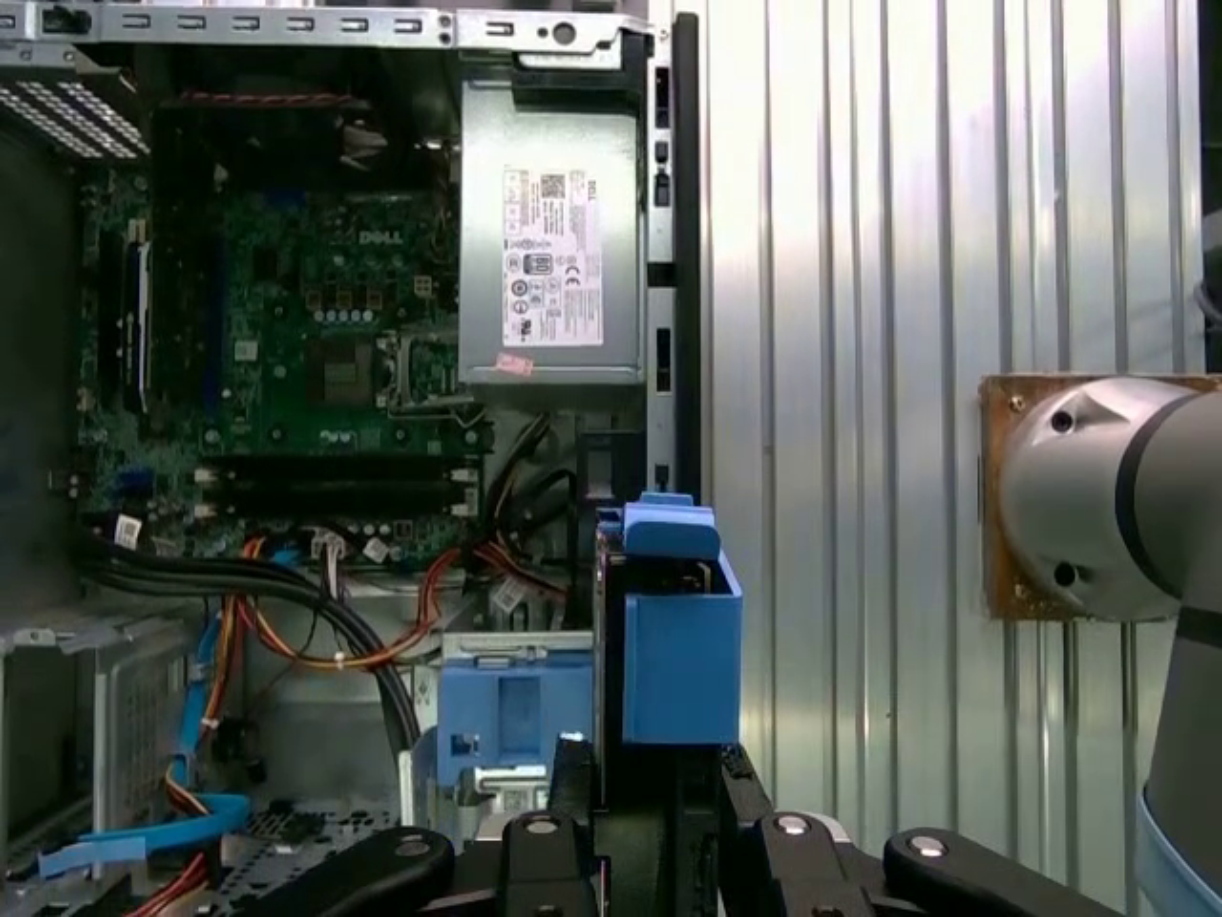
The z-distance from the camera to the white sticker at x=554, y=237 is 32.4 centimetres.
At its longest, the white sticker at x=554, y=237 measures roughly 7.6 centimetres.
The white sticker at x=554, y=237 measures 4.1 centimetres across.
From the look of it, the motherboard at x=287, y=396 is 45.5 centimetres from the camera.
The 3D distance between the white sticker at x=554, y=237 and the motherboard at x=287, y=396 comes to 22.3 centimetres.
